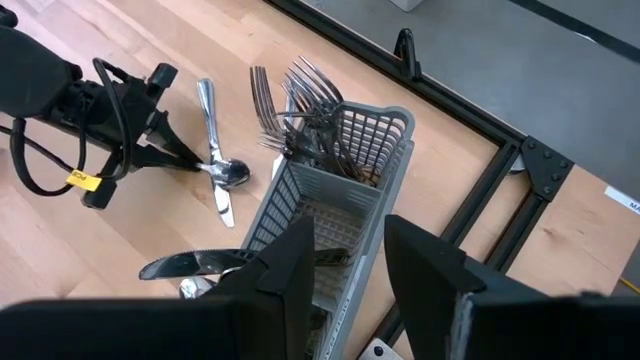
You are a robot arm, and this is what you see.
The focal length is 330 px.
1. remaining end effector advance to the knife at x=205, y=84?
Estimated 14.8 inches.
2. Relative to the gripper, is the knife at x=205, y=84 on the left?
yes
